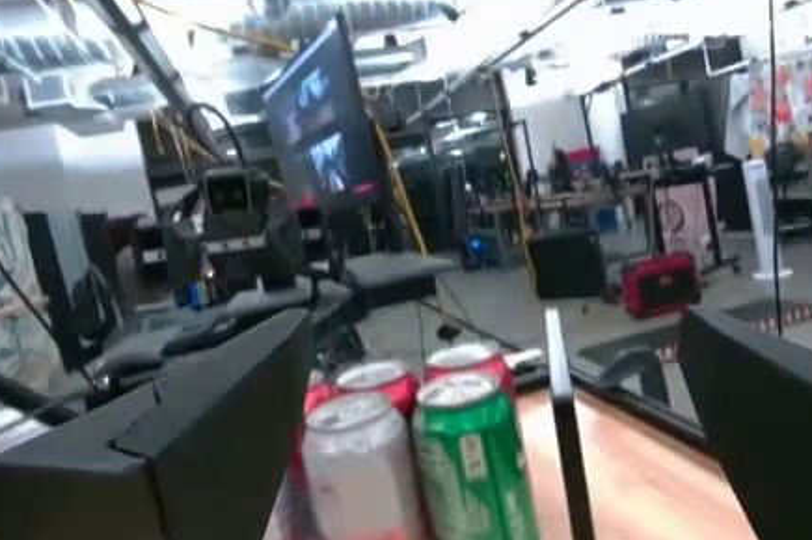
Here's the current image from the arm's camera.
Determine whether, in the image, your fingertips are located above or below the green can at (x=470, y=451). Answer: Above
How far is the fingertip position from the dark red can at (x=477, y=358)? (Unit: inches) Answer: Approximately 12.8 in
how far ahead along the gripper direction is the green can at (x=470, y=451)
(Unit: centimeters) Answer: Approximately 17.9 cm
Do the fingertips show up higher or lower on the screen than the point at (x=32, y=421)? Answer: Higher
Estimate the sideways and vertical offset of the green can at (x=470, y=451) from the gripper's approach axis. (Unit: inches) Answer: Right by 0.1 in, down by 7.3 in
